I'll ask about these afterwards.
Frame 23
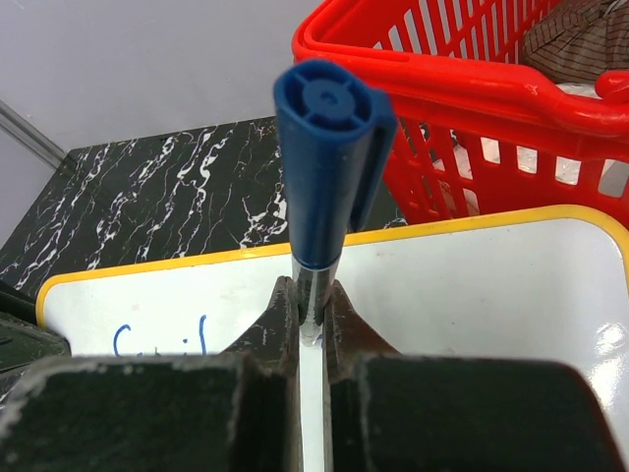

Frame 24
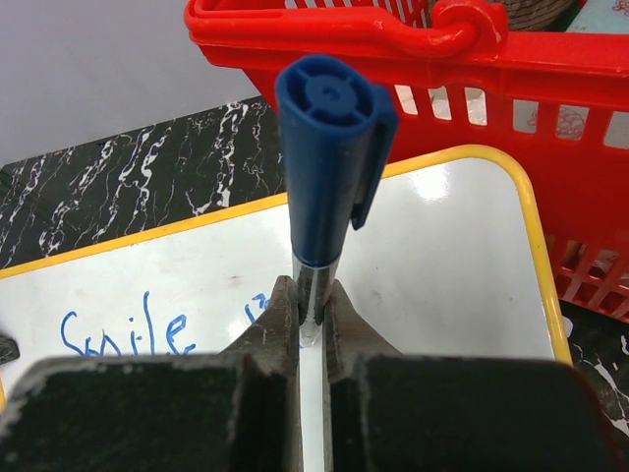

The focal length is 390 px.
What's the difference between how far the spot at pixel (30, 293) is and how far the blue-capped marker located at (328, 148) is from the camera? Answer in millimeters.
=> 202 millimetres
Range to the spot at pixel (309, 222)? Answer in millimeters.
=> 65 millimetres
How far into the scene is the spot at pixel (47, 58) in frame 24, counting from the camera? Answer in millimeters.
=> 519 millimetres
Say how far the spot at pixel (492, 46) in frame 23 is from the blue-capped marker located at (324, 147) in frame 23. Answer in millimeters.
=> 318 millimetres
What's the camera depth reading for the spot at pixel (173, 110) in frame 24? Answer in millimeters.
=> 589 millimetres
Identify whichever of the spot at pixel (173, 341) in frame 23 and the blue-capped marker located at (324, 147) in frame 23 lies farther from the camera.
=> The spot at pixel (173, 341) in frame 23
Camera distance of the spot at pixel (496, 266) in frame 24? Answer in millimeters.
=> 163 millimetres
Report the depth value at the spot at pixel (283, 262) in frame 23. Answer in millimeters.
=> 210 millimetres
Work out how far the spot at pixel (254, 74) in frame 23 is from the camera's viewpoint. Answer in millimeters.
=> 523 millimetres
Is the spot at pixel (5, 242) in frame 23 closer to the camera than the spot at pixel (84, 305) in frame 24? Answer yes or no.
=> No
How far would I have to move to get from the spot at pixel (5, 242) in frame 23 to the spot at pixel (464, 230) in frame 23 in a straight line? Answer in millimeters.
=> 788 millimetres
